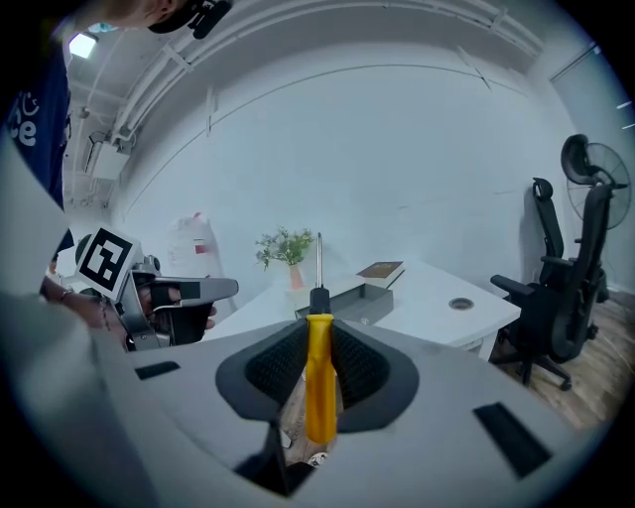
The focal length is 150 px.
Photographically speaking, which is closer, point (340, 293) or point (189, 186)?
point (340, 293)

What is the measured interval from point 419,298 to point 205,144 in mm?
1787

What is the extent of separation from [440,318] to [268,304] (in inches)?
25.03

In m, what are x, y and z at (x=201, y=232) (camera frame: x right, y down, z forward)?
(-0.875, -0.127, 0.953)

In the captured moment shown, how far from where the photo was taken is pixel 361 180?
78.0 cm

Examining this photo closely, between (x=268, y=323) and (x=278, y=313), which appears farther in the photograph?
(x=278, y=313)

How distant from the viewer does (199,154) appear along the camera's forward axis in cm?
98.6

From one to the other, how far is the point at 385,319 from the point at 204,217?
133.9 centimetres

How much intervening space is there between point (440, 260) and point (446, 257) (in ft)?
0.167

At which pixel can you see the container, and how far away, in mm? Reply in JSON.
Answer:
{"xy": [359, 298], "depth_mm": 489}

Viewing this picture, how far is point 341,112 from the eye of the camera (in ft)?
2.455

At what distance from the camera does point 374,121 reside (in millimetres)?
718

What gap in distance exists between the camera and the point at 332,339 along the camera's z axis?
3.95 inches

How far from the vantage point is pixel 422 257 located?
0.758m

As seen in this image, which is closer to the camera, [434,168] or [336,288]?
[336,288]

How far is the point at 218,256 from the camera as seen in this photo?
3.388 ft

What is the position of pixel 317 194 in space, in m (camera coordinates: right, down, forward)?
(-0.005, -0.317, 0.838)

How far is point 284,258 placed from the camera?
760 mm
